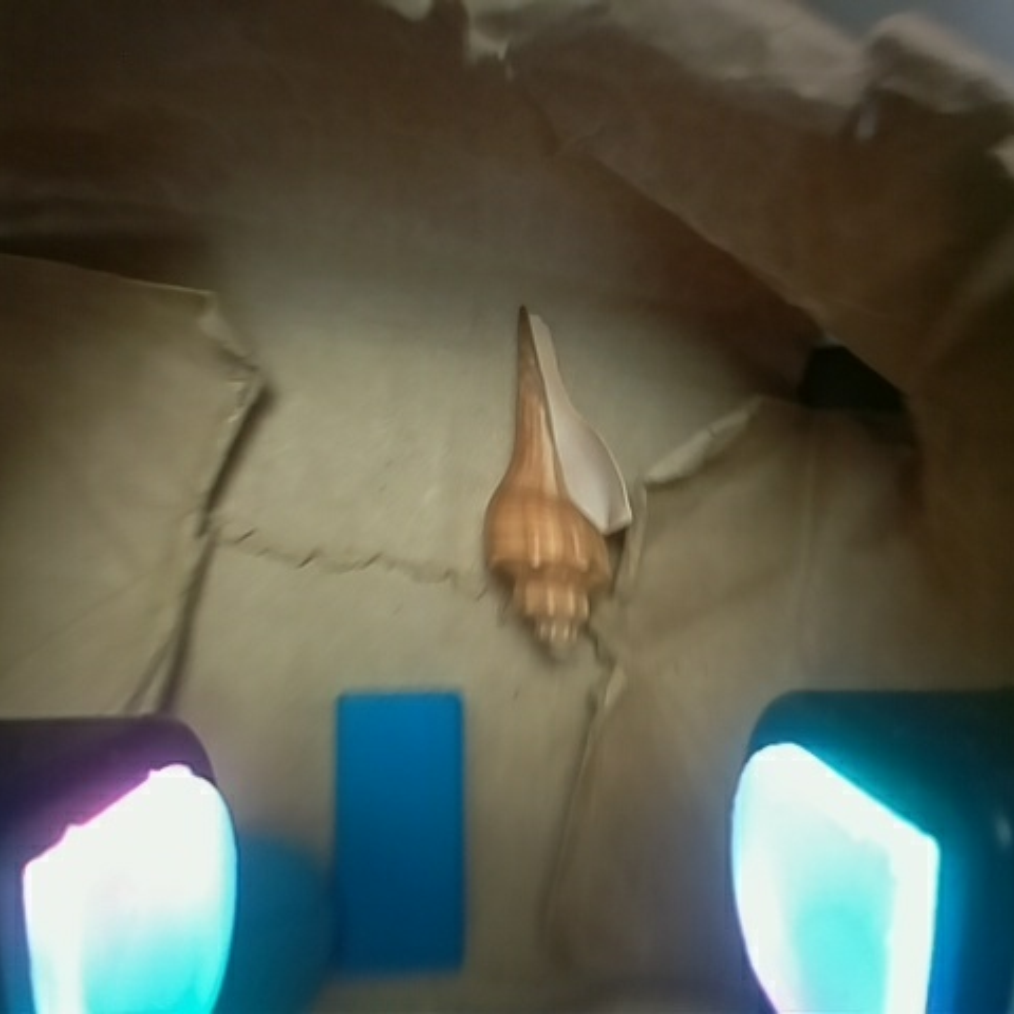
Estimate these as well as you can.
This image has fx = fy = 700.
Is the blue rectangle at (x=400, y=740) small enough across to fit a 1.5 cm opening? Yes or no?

no

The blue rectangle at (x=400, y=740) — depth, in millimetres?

It's about 160 mm away.

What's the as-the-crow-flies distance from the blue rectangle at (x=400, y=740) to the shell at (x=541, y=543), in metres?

About 0.056 m.

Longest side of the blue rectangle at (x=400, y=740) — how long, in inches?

Looks like 2.4 in.

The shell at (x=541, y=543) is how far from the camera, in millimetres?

The camera is 151 mm from the shell at (x=541, y=543).

